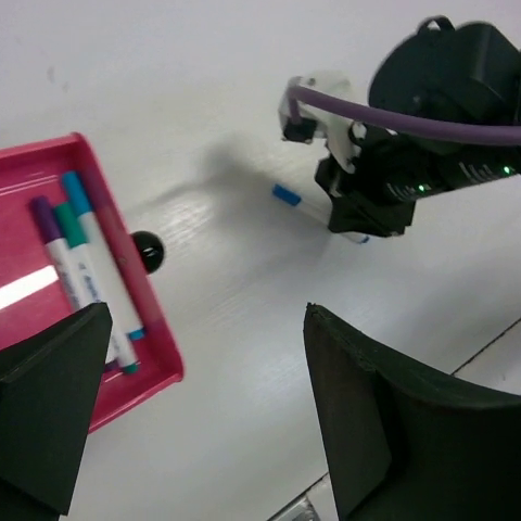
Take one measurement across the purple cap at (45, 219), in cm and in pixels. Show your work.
Real span: about 2.8 cm
Opposite edges: (37, 198), (53, 239)
Span in the image = sqrt((53 - 37)^2 + (239 - 198)^2) = 44 px
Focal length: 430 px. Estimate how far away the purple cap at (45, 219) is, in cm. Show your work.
Distance = focal length * real span / span in the image = 430 * 2.8 / 44 = 27.4 cm
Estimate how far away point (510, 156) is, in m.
0.262
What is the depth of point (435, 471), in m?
0.060
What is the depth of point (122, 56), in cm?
40.9
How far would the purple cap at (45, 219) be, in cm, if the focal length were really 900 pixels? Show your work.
Distance = focal length * real span / span in the image = 900 * 2.8 / 44 = 57.3 cm
